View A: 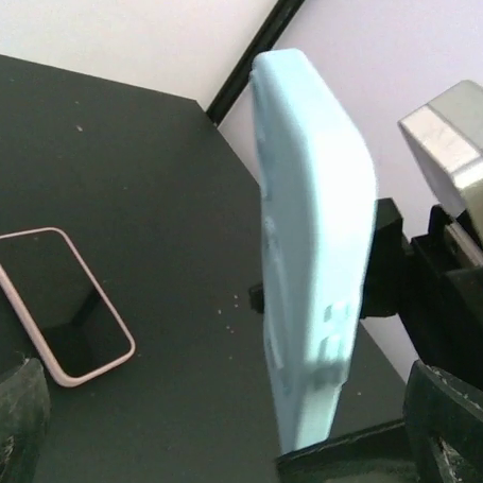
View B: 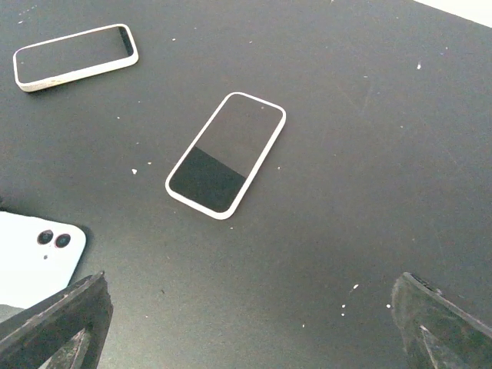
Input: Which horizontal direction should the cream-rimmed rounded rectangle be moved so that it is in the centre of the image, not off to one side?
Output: Right
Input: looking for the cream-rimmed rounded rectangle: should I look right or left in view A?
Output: Left
